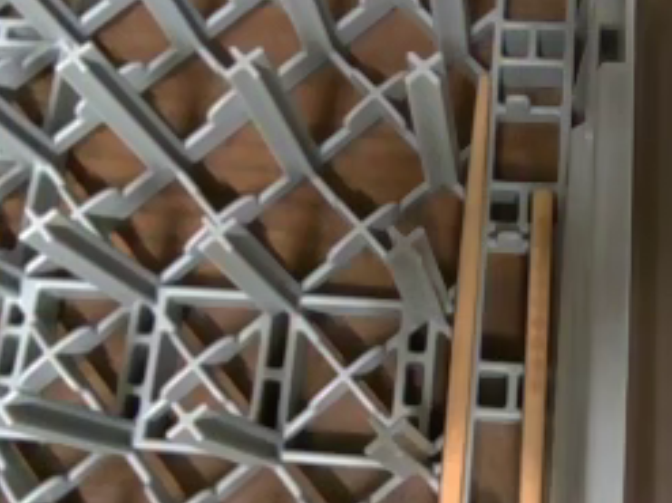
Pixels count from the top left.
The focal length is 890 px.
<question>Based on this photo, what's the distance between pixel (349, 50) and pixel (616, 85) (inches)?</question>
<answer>5.9 in</answer>
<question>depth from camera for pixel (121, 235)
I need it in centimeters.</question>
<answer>35.9 cm</answer>
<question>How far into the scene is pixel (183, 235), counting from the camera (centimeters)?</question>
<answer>35.3 cm</answer>
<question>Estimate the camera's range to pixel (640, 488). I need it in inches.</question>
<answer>11.5 in</answer>
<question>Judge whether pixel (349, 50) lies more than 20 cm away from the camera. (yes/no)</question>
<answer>Yes</answer>
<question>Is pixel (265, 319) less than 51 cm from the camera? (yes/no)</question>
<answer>Yes</answer>
